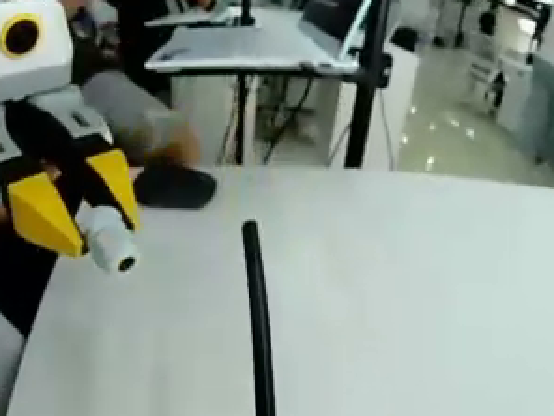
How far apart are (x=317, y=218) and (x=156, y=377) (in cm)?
25.6

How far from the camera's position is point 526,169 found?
2984 mm

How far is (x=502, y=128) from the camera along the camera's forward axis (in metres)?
3.773

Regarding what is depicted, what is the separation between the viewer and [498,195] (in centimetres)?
56.6

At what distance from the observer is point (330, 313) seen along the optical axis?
322 millimetres

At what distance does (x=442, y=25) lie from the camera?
4.857 metres

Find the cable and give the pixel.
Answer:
(257,332)

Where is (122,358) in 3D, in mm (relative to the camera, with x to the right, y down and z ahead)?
(-112, 108, 258)

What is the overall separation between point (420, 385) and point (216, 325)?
16.6 centimetres

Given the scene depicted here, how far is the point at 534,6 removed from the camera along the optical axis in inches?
164.72

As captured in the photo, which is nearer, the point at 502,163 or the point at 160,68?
the point at 160,68

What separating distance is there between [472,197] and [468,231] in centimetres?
10.8

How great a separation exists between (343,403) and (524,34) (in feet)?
19.095

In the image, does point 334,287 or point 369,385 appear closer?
point 369,385

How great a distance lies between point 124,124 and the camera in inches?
47.42

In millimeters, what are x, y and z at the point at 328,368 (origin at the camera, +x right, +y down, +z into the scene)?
(39, 117, 274)

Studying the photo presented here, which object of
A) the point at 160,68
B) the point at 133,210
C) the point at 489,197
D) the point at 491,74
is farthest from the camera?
the point at 491,74

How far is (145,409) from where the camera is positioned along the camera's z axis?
0.740 feet

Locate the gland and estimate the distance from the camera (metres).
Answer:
(116, 252), 0.150 metres
